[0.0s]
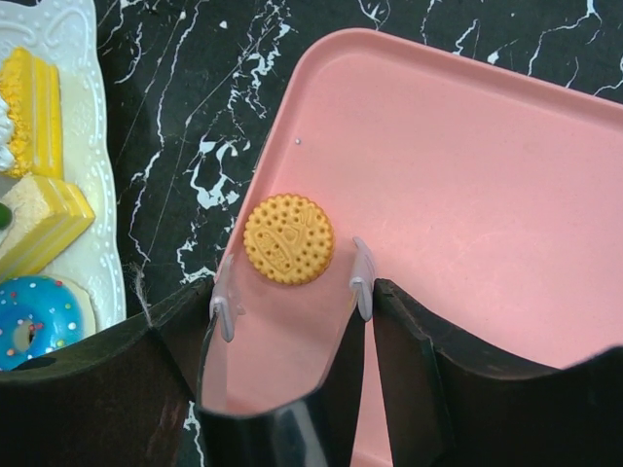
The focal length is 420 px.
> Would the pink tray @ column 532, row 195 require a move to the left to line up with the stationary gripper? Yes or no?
yes
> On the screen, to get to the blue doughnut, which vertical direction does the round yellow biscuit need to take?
down
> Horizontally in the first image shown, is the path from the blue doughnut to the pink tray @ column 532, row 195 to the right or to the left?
right
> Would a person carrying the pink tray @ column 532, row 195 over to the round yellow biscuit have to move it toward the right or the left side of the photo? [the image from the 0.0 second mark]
left
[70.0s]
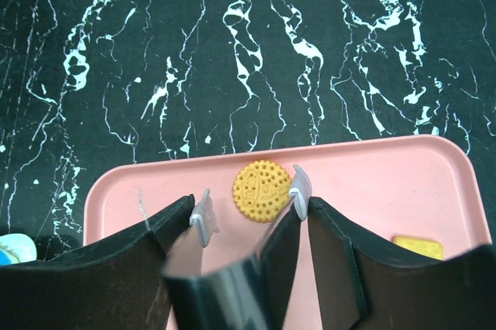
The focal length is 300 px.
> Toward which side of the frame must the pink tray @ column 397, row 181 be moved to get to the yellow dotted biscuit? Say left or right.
left
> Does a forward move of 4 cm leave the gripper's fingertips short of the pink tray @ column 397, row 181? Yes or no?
yes
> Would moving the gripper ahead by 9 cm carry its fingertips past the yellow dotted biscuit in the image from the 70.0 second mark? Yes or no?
yes
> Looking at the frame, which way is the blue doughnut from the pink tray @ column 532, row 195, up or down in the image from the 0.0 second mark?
down
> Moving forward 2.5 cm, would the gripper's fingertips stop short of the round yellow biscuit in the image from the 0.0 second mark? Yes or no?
yes
